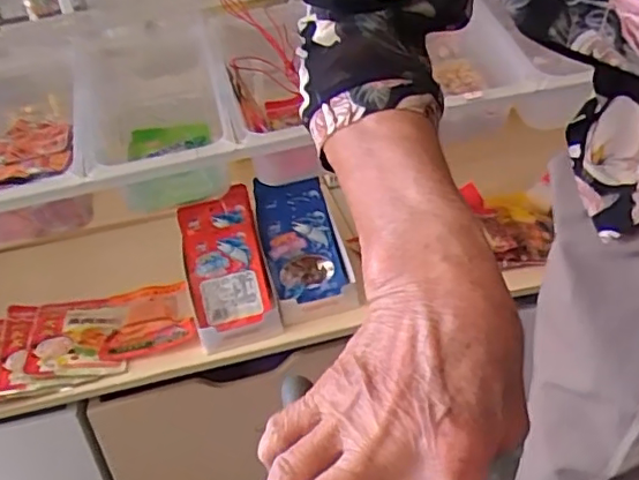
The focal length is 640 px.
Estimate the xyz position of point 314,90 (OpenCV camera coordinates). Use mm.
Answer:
(-3, -84, 362)

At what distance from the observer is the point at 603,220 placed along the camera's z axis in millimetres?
438

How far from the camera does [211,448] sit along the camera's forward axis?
1.105m

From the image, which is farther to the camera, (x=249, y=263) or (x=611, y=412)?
(x=249, y=263)

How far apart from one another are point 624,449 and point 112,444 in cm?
74.9

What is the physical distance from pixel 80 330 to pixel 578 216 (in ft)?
2.494

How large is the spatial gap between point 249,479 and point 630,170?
91.2 cm

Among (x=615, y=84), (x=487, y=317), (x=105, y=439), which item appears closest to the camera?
(x=487, y=317)

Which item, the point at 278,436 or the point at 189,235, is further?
the point at 189,235

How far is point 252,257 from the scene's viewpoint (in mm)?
1008

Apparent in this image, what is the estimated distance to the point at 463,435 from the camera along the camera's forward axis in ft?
0.749

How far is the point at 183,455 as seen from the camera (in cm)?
107.3

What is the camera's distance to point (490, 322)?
250 mm

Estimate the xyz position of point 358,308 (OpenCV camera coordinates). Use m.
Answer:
(0.060, 0.106, 0.995)

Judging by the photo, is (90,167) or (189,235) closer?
(90,167)

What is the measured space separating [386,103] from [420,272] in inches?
4.02

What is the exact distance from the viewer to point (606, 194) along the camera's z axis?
0.441 metres

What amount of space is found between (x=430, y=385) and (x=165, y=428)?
0.894 metres

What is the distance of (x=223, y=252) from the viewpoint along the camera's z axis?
1010mm

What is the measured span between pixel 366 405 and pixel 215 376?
2.454ft

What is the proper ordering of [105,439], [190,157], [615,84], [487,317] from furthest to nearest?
[105,439] → [190,157] → [615,84] → [487,317]

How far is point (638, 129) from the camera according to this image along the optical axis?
41.0cm

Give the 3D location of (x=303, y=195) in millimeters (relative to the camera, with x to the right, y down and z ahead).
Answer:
(-26, -75, 1080)
